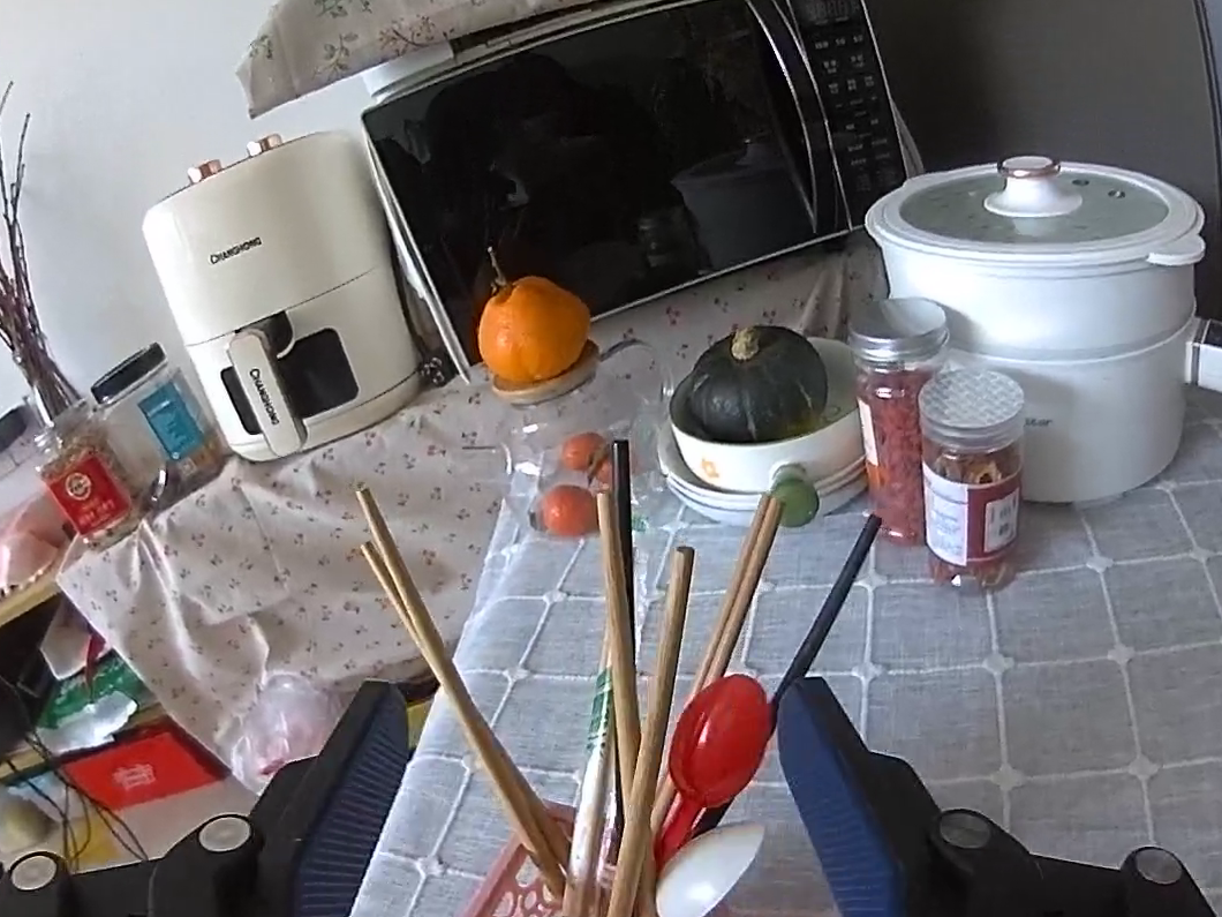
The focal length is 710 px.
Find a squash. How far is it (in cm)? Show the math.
Location: (761, 382)
Edges: (681, 384), (828, 384)
Size in pixels = 828 - 681 = 147 px
Real size ~ 10.3 cm
Depth = focal length * real size / size in pixels = 710 * 10.3 / 147 = 49.7 cm
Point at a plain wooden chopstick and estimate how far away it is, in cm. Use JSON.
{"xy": [639, 846], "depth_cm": 18.5}
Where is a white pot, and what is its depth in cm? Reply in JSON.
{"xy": [1062, 272], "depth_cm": 29.7}
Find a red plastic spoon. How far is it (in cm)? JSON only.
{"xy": [722, 736], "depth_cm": 18.4}
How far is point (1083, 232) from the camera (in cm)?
31.3
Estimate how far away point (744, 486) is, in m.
0.455
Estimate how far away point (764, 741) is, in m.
0.184
